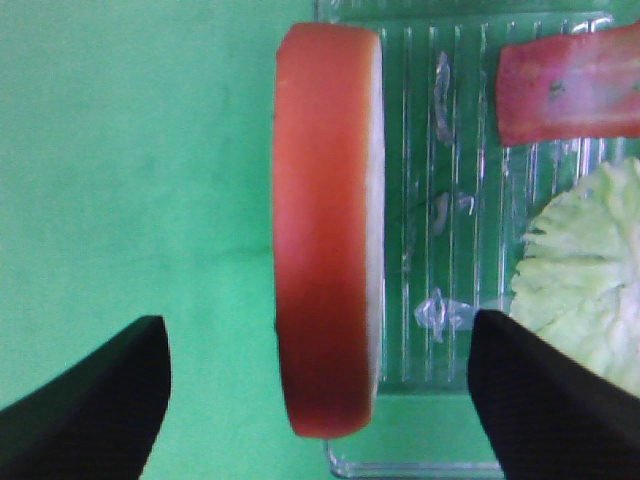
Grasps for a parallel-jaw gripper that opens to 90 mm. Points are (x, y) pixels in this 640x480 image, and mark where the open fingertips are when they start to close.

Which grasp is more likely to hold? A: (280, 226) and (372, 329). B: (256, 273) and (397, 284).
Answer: B

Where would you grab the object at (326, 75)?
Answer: [[242, 225], [412, 226]]

